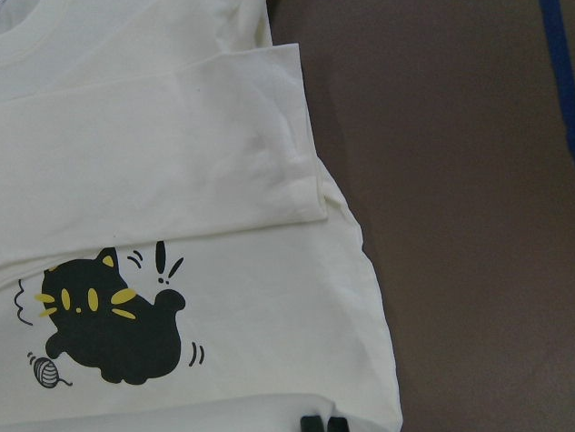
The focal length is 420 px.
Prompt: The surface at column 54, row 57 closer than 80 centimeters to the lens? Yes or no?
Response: Yes

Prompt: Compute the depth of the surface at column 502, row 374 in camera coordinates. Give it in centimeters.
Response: 27.6 centimeters.

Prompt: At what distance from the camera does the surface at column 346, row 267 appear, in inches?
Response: Roughly 11.7 inches from the viewpoint.

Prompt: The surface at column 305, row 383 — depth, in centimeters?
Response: Estimated at 31.6 centimeters.

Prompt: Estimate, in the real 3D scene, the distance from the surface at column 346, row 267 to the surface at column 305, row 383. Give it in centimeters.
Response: Looks like 9.5 centimeters.

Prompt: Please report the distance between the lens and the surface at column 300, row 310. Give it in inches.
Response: 12.2 inches.

